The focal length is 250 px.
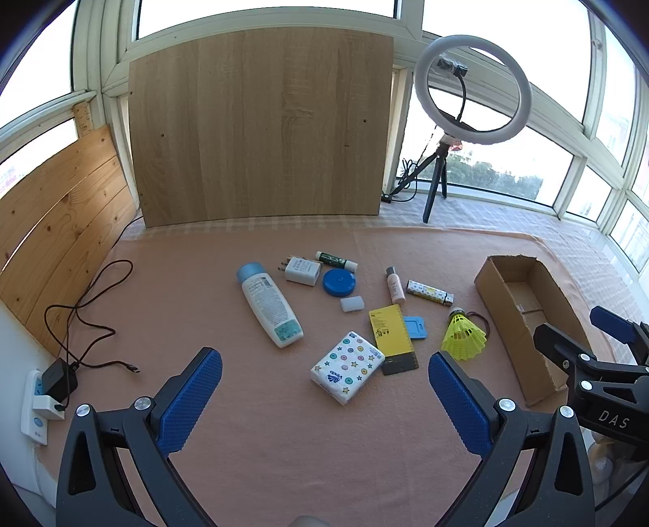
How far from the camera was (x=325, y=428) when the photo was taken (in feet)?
0.782

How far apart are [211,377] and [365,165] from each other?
0.485 m

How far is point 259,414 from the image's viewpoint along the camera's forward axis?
0.244m

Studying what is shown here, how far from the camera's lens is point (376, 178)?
49.3 cm

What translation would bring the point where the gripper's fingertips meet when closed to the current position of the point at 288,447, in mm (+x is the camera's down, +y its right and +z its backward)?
(148, -40, -89)

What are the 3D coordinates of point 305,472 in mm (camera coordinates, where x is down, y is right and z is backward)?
(204, -22, -201)

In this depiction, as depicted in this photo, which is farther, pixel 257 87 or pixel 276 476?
pixel 257 87

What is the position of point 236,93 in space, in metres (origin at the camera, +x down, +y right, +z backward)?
(-0.345, -0.169, -0.355)

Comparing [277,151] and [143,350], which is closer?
[143,350]

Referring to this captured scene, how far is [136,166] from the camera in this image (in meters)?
0.390

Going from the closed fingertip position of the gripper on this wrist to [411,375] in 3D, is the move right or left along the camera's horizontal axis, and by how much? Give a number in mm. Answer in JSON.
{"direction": "right", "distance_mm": 108}

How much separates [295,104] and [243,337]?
41.5cm

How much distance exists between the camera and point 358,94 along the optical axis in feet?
1.261

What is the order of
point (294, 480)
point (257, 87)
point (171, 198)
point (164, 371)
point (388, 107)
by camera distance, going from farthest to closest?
point (171, 198), point (388, 107), point (257, 87), point (164, 371), point (294, 480)

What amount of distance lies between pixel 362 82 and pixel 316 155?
18.0cm

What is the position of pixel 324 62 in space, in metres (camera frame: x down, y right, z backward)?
(-0.401, -0.003, -0.339)

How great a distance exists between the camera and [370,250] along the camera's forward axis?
0.451 metres

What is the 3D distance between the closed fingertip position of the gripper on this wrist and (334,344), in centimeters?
19.3

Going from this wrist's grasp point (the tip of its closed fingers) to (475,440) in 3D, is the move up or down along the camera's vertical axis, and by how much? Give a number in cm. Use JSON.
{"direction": "down", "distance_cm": 1.9}

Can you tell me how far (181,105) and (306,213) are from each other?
36.1 cm

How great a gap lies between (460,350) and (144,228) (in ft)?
2.238

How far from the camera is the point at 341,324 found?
13.26 inches

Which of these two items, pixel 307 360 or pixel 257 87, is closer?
pixel 307 360

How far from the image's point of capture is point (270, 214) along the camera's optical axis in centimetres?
51.3

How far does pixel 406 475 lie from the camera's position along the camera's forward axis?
0.197 m

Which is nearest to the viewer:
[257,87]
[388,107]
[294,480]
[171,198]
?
[294,480]

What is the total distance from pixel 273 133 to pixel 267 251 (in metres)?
0.229
